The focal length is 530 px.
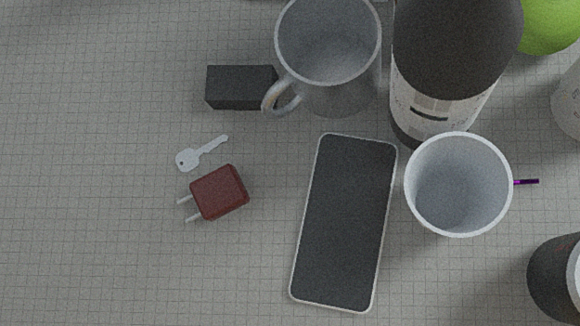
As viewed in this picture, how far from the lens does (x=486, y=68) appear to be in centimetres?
29.5

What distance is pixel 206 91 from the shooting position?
0.497 metres

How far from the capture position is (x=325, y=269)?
18.36 inches

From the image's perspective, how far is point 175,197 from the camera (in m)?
0.512

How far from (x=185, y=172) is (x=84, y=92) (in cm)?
13.7

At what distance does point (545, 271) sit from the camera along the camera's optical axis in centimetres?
38.9

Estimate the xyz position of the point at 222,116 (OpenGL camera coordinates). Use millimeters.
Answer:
(-65, 45, -522)

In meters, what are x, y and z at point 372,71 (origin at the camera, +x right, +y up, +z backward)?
(0.068, 0.075, -0.433)

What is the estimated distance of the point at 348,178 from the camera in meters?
0.480

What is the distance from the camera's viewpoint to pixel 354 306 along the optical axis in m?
0.455

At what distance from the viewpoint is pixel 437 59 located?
0.964 ft
